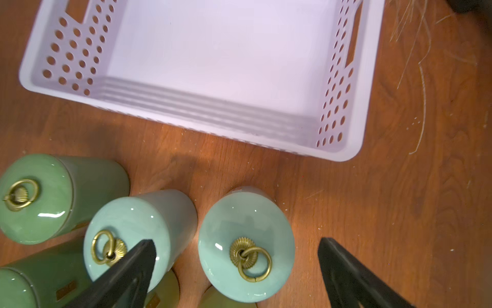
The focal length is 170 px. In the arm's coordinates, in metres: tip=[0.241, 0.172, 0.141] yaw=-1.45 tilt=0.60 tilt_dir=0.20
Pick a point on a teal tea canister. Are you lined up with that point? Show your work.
Teal tea canister: at (43, 280)
Spot straight below the gripper: (241, 228)
Gap right in the picture ≈ -0.190 m
Gap up in the picture ≈ -0.056 m
Picture right, in the arm's axes = (cos(yaw), sin(yaw)) = (cos(-1.45), sin(-1.45)) = (0.121, -0.993)
Picture up, in the arm's axes = (-sin(yaw), cos(yaw)) = (0.993, 0.121)
Move = gap right × picture right + gap up × picture up = -0.190 × (0.121, -0.993) + (-0.056) × (0.993, 0.121) = (-0.079, 0.182) m
Goal = tip + move = (0.241, 0.172) + (-0.079, 0.182) = (0.162, 0.354) m
Length of the move = √((-0.079)² + 0.182²) = 0.198 m
Lined up (within 0.02 m)? 0.198 ≥ 0.02, so no
